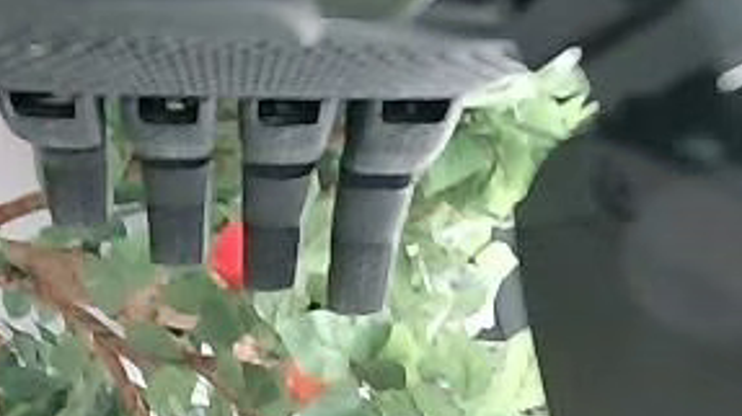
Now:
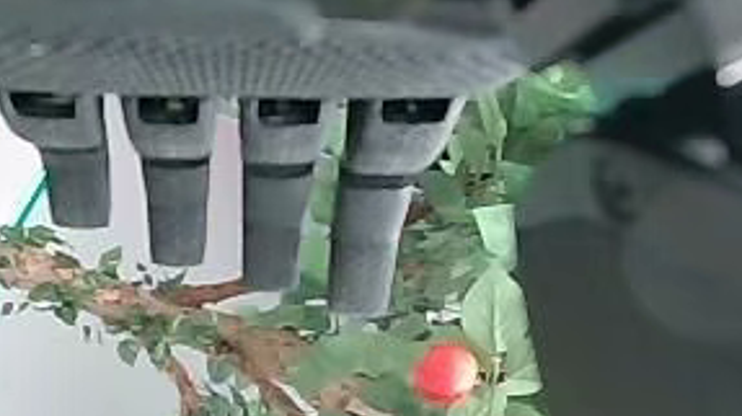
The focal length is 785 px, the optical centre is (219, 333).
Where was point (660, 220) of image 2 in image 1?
on the gripper
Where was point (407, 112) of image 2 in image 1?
on the gripper
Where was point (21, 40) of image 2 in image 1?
on the gripper
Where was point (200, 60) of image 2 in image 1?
on the gripper
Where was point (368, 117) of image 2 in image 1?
on the gripper
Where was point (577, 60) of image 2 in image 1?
on the gripper
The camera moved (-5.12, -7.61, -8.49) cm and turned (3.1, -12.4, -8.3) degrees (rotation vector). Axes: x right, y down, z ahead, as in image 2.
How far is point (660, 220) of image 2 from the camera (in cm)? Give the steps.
Same point in image 1: it moves with the camera, so can't triangulate
Depth by eye ≈ 6.4 cm
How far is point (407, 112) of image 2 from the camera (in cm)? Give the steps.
Same point in image 1: it moves with the camera, so can't triangulate
Depth by eye ≈ 11.1 cm
